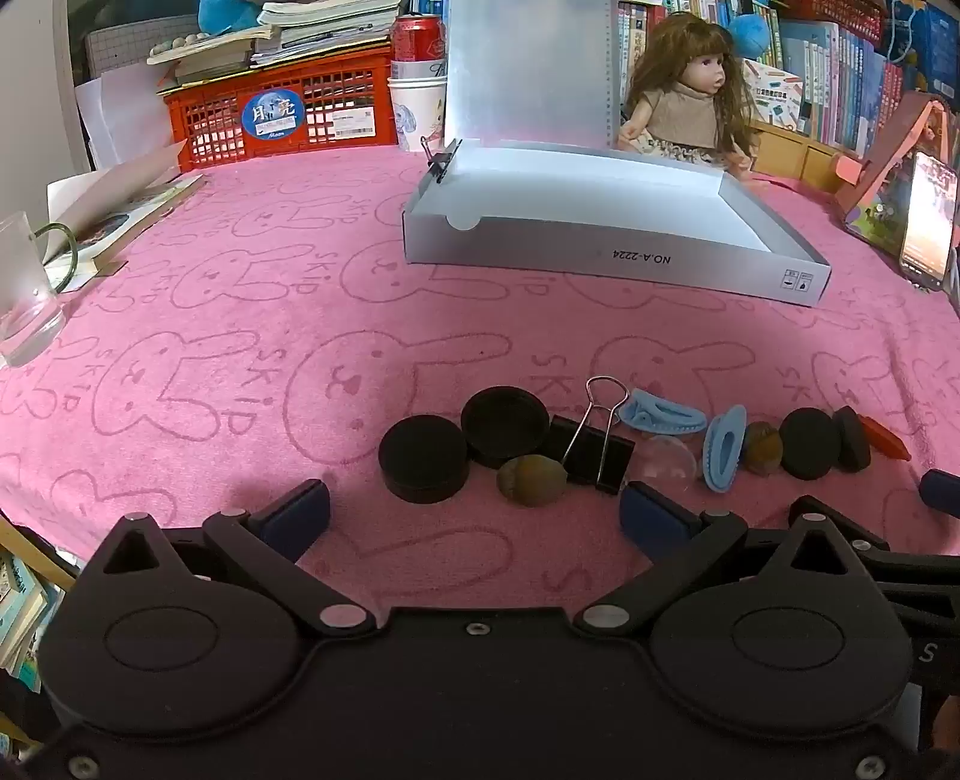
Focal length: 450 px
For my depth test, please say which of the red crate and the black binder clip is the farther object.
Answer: My answer is the red crate.
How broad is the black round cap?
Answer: Best guess: 0.032 m.
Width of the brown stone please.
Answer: It's about 0.025 m across.
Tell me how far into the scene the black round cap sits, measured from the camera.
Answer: Somewhere near 0.160 m.
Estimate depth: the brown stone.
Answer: 0.151 m, roughly.
